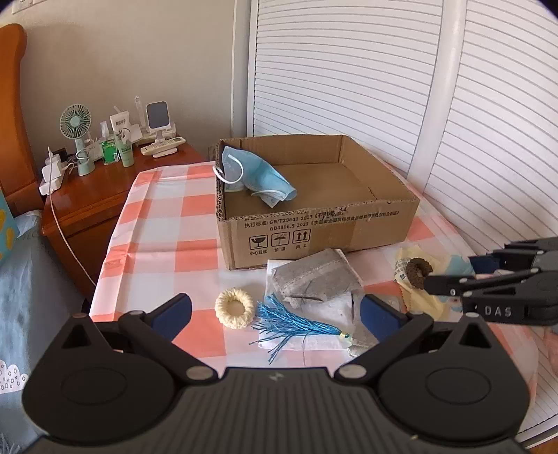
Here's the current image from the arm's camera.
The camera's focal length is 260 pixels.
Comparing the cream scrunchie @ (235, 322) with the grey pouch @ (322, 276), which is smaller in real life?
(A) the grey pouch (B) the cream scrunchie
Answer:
(B) the cream scrunchie
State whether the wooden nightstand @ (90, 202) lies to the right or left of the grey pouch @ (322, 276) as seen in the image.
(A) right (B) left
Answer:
(B) left
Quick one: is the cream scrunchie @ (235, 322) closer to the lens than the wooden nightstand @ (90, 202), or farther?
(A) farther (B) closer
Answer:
(B) closer
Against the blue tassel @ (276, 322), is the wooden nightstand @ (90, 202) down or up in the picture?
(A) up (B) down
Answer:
(A) up
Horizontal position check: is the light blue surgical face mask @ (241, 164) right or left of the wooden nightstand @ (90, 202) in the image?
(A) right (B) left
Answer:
(A) right
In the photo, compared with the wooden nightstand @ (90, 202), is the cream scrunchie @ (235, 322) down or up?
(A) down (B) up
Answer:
(A) down
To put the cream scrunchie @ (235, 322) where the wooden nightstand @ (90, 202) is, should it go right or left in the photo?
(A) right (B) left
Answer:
(B) left
